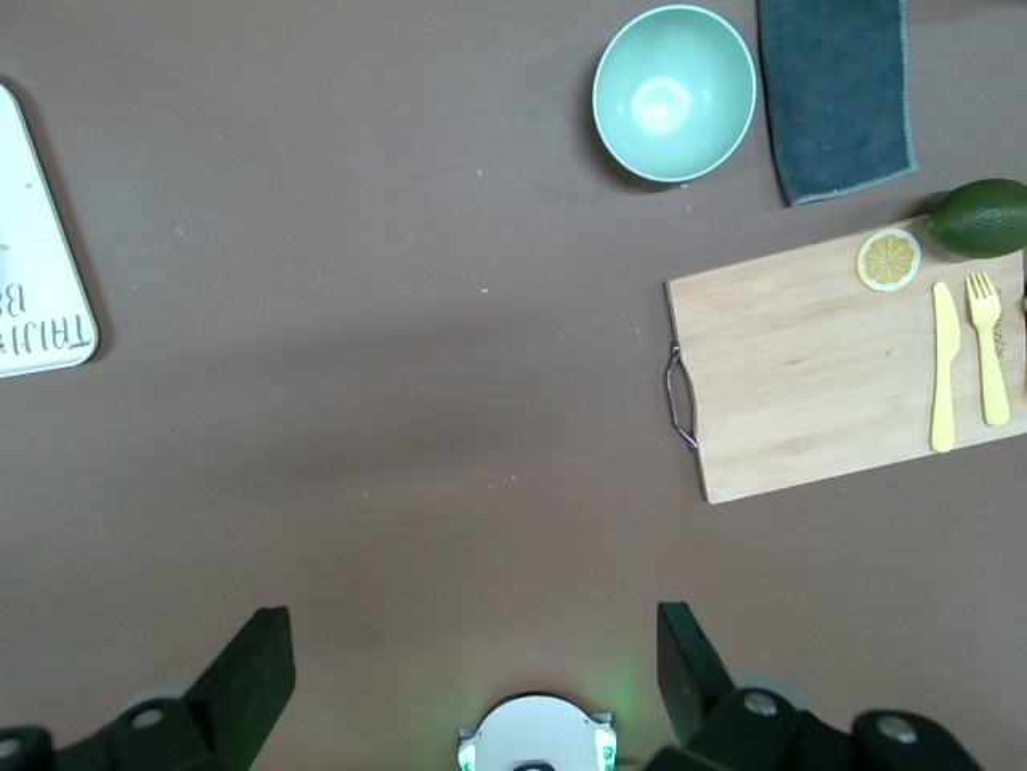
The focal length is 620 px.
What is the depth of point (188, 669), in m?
0.711
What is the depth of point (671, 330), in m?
0.603
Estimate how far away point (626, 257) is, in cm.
58.5
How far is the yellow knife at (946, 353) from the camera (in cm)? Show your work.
Physical size: about 16.8 cm
Edge pixels: (945, 452), (947, 286)
Size in the image = sqrt((947 - 945)^2 + (452 - 286)^2) = 166 px
Distance from the camera = focal length * physical size / size in the image = 620 * 16.8 / 166 = 62.7 cm
